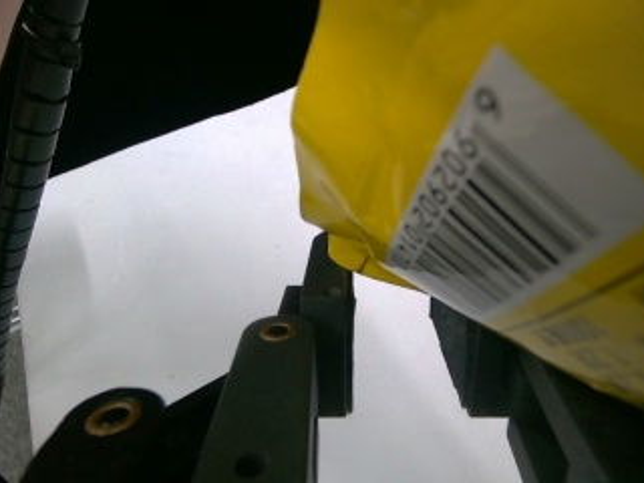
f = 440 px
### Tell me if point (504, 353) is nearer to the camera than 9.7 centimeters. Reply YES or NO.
YES.

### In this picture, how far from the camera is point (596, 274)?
4.4 centimeters.

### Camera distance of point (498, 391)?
8.0 centimeters.

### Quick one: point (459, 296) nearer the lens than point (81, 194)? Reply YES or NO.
YES.

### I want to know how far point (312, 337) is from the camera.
7.2 centimeters.

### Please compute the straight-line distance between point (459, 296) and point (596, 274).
2.3 centimeters.

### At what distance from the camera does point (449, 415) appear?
20.3 centimeters.

